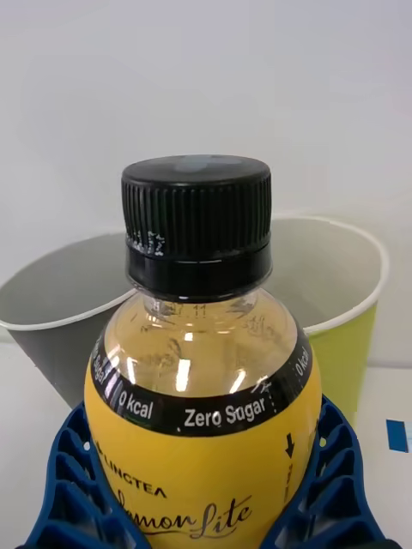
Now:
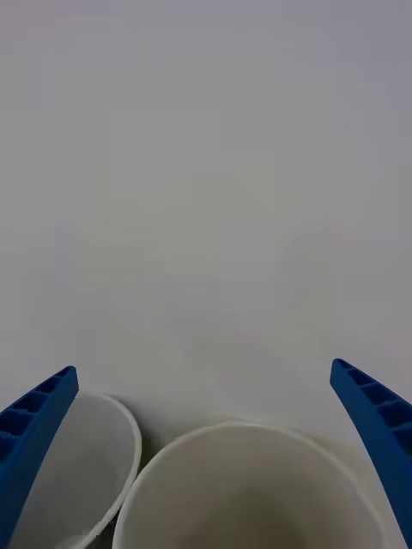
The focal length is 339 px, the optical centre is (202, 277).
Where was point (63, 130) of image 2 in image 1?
out of view
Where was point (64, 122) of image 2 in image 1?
out of view
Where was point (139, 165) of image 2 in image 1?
out of view
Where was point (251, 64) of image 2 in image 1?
out of view
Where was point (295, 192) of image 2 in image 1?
out of view
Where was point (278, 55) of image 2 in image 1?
out of view
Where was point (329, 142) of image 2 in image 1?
out of view
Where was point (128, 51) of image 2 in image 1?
out of view
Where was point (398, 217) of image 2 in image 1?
out of view
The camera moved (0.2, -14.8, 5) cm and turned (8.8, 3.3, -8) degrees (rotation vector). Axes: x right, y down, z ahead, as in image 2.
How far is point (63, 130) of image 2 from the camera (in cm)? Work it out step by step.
Match in image 1: out of view, so can't triangulate
Depth ≈ 30.8 cm
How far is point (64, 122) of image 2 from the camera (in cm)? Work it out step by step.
Match in image 1: out of view, so can't triangulate
Depth ≈ 30.4 cm
